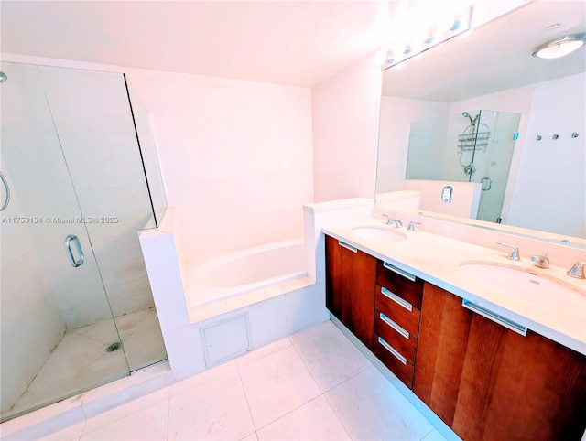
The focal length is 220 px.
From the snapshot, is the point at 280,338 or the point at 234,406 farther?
the point at 280,338

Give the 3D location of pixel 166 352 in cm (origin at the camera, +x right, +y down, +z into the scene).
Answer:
(-87, 91, 149)

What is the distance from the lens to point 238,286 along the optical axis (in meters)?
1.64

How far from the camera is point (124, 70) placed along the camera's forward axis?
168cm

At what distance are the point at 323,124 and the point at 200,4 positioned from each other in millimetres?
1424

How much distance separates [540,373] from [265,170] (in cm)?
218

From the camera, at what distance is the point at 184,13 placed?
1.13 meters

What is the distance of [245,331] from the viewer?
5.06 ft

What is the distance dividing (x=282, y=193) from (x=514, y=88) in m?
1.87

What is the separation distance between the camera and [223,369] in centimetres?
149

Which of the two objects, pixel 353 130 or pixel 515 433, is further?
pixel 353 130

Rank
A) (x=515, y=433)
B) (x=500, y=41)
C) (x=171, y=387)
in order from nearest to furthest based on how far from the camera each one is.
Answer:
(x=515, y=433) → (x=500, y=41) → (x=171, y=387)

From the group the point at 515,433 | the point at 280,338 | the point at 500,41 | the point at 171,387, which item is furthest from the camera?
the point at 280,338

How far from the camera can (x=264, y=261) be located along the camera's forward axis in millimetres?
2307

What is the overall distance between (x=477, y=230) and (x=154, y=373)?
6.92ft

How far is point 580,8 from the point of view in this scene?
861mm

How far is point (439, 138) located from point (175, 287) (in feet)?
6.26

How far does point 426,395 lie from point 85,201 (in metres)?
2.51

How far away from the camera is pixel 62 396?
4.05 feet

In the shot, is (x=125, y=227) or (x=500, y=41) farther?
(x=125, y=227)

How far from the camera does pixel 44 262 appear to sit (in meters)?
1.63

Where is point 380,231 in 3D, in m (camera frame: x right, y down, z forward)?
(0.67, 0.09, 1.67)

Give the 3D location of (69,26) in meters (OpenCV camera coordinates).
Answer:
(-1.22, -1.06, 1.18)
